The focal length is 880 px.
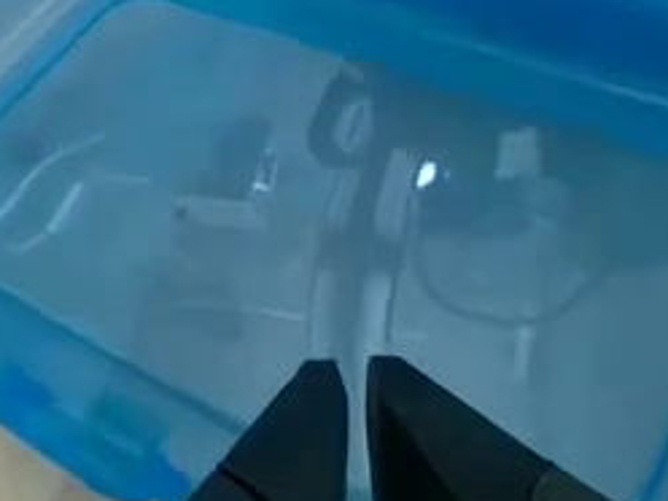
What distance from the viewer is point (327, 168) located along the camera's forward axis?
21.6 cm

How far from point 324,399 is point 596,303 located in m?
0.108

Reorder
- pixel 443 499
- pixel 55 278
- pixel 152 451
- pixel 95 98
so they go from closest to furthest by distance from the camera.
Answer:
1. pixel 443 499
2. pixel 152 451
3. pixel 55 278
4. pixel 95 98

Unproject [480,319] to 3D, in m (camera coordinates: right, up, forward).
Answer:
(0.030, -0.014, 0.184)

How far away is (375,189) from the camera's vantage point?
0.210m

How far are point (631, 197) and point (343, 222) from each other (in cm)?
6.6

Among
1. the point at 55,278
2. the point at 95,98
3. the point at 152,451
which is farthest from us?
the point at 95,98

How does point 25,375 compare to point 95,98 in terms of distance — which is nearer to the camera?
point 25,375

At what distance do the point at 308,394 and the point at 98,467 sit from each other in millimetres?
86

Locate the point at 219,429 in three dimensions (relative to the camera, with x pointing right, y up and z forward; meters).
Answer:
(-0.022, -0.035, 0.168)

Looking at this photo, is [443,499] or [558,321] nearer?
[443,499]

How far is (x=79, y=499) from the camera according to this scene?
162 mm

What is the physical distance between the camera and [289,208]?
0.208 metres

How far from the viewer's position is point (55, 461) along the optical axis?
0.550ft

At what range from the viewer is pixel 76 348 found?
0.602 feet

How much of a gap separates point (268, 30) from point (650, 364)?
0.143 meters

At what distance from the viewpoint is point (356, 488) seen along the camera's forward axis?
0.157 metres

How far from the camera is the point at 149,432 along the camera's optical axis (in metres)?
0.168

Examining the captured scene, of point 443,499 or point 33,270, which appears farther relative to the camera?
point 33,270

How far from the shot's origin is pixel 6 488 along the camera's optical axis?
16.5 centimetres

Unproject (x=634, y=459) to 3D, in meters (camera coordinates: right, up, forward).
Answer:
(0.053, -0.037, 0.162)

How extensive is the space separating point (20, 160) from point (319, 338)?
0.099 meters

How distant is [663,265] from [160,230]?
113 mm
